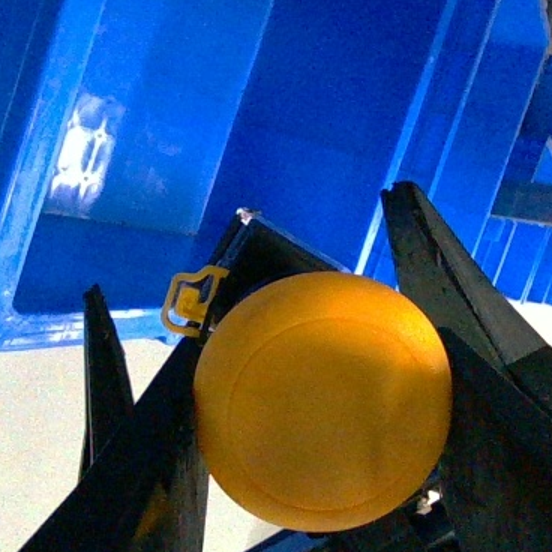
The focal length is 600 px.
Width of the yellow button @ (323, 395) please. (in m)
0.035 metres or so.
